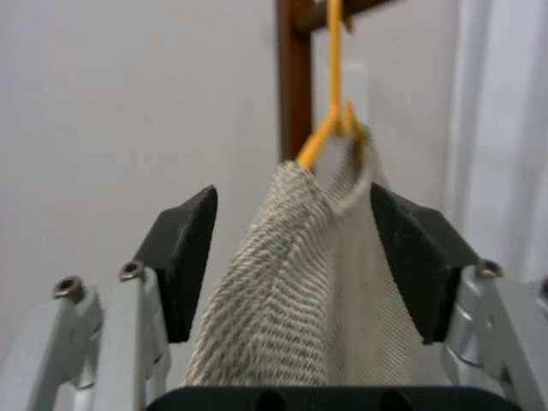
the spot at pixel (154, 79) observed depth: 431 millimetres
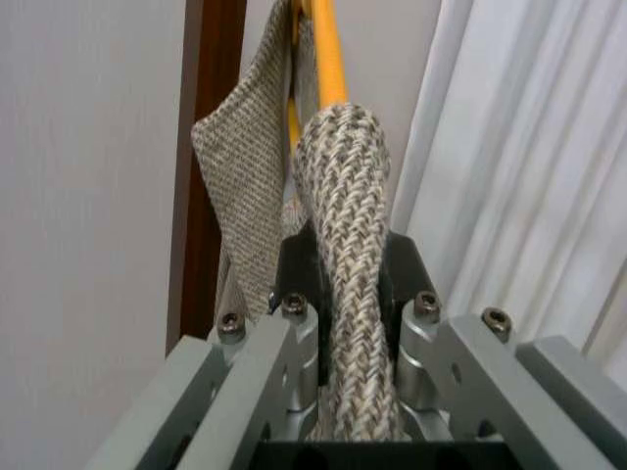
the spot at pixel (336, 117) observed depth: 119 millimetres
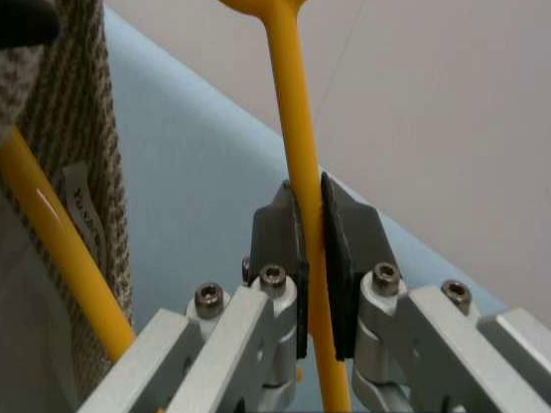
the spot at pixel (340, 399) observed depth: 130 millimetres
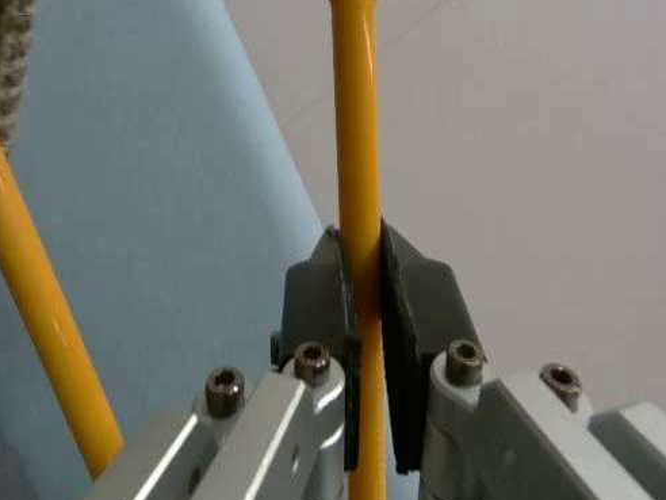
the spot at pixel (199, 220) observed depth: 482 millimetres
